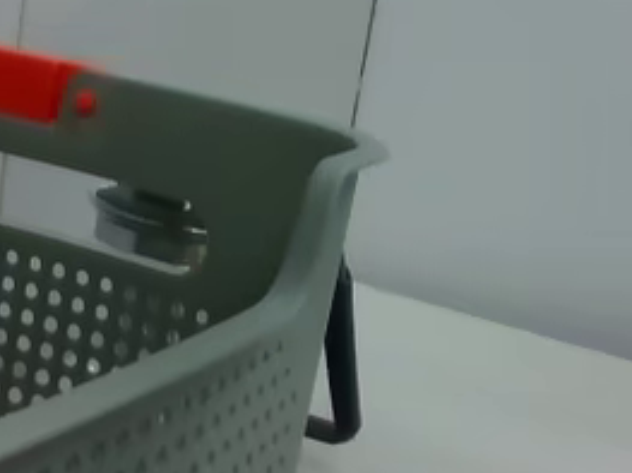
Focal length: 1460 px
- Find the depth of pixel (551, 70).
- 98.9 cm
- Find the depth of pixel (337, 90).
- 101.4 cm
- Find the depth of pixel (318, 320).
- 43.1 cm
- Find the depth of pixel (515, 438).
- 78.2 cm
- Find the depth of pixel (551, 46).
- 98.6 cm
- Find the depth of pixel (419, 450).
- 73.9 cm
